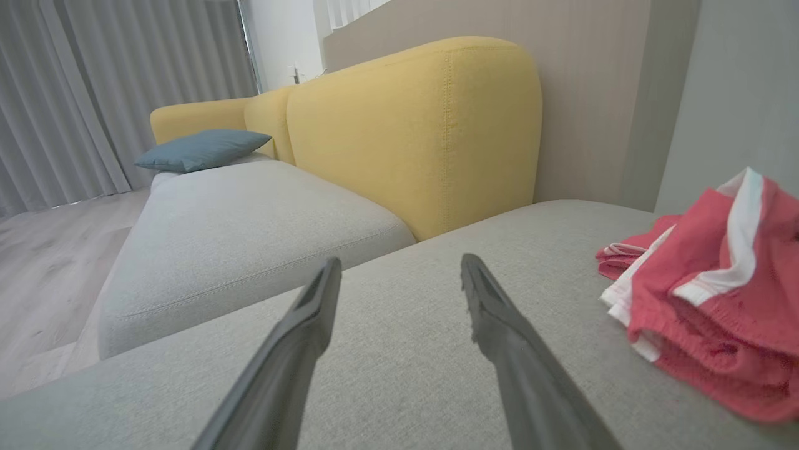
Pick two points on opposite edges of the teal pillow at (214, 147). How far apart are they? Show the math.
Real size ≈ 66.2 cm
Edges: (135, 164), (270, 136)
Apparent size = √((270 - 135)² + (164 - 136)²) = 138 px
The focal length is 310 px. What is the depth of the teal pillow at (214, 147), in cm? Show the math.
Distance from the camera = focal length × real size / apparent size = 310 × 66.2 / 138 = 148.7 cm
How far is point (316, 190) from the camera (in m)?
0.845
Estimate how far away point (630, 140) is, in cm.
58.5
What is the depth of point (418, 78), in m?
0.587
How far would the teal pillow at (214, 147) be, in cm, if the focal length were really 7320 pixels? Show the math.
Distance from the camera = focal length × real size / apparent size = 7320 × 66.2 / 138 = 3511.5 cm
